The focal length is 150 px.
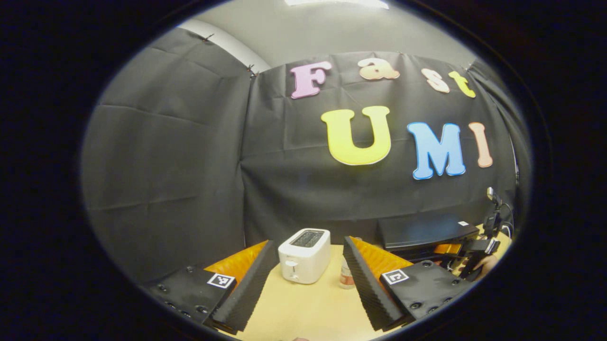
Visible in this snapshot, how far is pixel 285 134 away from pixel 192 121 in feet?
1.774

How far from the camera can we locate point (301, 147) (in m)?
0.784

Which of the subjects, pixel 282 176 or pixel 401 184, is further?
pixel 282 176

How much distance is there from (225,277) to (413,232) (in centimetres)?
50.5

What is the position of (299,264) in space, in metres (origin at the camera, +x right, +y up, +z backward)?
(-0.012, -0.317, -0.390)

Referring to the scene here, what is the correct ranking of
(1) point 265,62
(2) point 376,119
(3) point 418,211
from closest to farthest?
1. (3) point 418,211
2. (2) point 376,119
3. (1) point 265,62

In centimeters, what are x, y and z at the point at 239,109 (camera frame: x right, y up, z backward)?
(-45.4, 51.0, -92.1)

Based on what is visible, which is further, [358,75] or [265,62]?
[265,62]

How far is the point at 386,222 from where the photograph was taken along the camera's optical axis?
0.485 m

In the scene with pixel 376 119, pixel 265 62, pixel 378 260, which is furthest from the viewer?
pixel 265 62

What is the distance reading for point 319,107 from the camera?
2.636 feet

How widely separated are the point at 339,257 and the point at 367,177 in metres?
0.440

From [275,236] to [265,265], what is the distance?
799 millimetres

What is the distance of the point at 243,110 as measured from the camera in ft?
3.107

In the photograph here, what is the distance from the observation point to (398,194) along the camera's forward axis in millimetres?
610

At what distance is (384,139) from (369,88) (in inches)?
15.43

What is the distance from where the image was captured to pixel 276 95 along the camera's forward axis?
942 millimetres

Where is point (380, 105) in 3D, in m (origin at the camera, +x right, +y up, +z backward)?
(0.412, 0.416, -0.672)

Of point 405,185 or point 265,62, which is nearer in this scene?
point 405,185

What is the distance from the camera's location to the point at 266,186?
81.6cm

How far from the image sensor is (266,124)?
0.893 meters

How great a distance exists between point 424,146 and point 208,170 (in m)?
1.096

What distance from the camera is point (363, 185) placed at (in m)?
0.669
